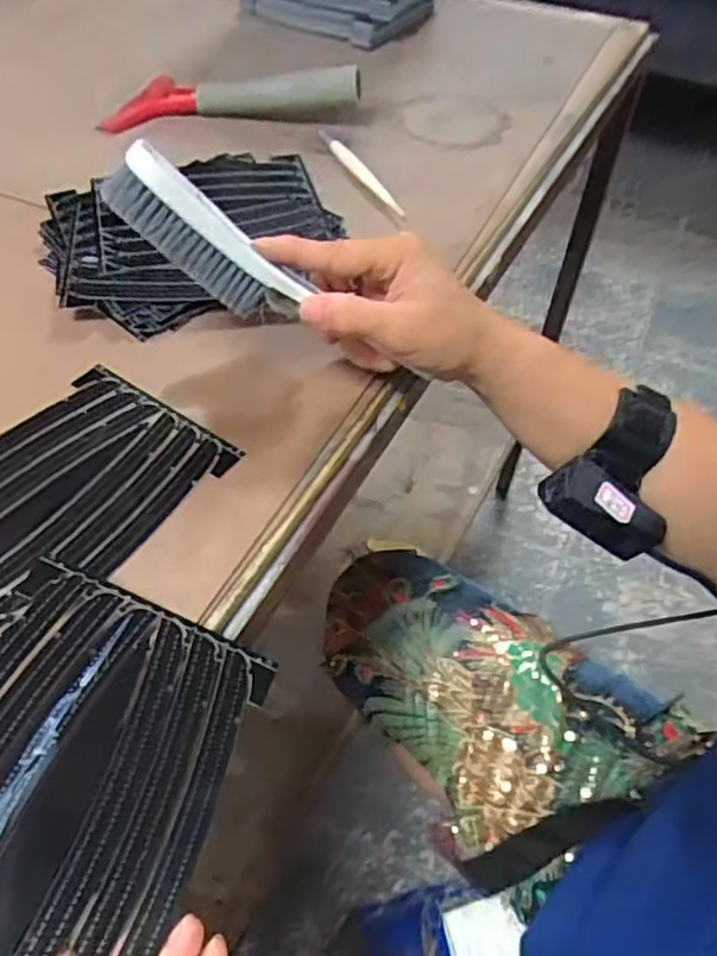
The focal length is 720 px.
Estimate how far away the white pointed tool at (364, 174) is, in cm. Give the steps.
Opposite edges: (321, 134), (405, 224)
Physical size across the view ≈ 9.8 cm
Size in the image = √((405 - 321)² + (224 - 134)²) = 123 px
Depth = focal length × physical size / size in the image = 720 × 9.8 / 123 = 57.4 cm
